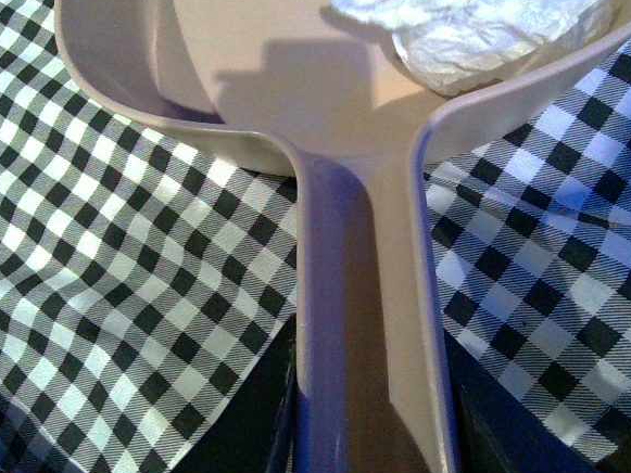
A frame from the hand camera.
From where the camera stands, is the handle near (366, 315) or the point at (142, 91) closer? the handle near (366, 315)
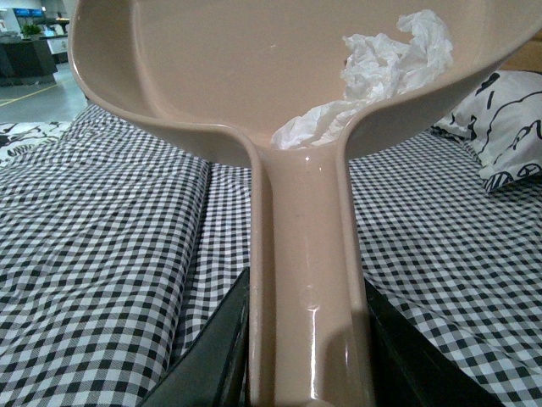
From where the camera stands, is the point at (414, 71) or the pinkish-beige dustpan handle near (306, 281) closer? the pinkish-beige dustpan handle near (306, 281)
